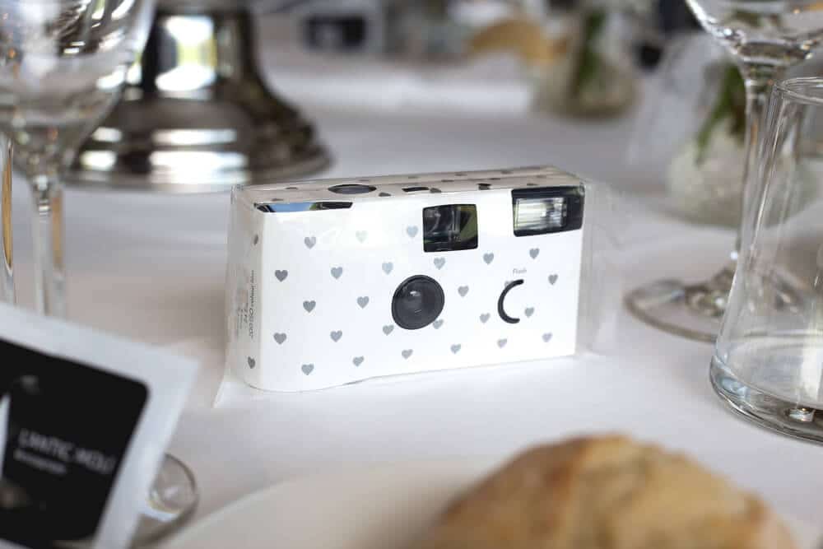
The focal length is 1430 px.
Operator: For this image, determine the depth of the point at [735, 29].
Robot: Maybe 20.9 inches.
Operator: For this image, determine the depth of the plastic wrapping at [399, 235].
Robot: Maybe 18.4 inches.
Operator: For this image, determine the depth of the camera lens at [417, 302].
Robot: Maybe 18.7 inches.
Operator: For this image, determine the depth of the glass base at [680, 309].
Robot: Maybe 22.3 inches.
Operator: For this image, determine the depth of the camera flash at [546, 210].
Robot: Maybe 19.1 inches.
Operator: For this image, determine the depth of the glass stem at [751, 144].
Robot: Maybe 21.6 inches.
